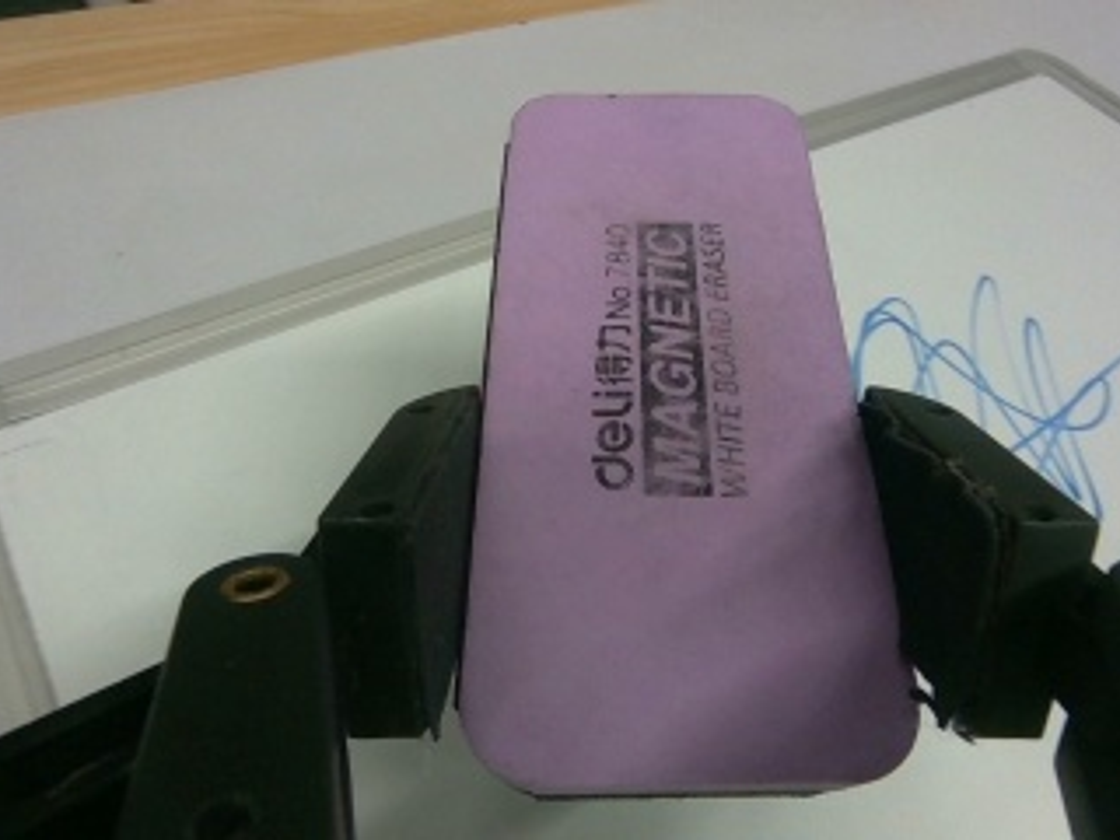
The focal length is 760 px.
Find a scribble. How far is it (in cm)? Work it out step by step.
Pixel: (1037, 411)
Edges: (864, 321), (1110, 412)
Size in pixels = √((1110 - 864)² + (412 - 321)²) = 262 px
Real size ≈ 7.7 cm
Depth = focal length × real size / size in pixels = 760 × 7.7 / 262 = 22.3 cm
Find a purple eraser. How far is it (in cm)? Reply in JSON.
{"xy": [687, 670], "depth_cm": 7.8}
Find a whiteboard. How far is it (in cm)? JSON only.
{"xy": [1090, 292], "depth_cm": 25.6}
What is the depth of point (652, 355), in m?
0.093
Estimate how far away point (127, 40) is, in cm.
29.9
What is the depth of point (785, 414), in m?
0.090
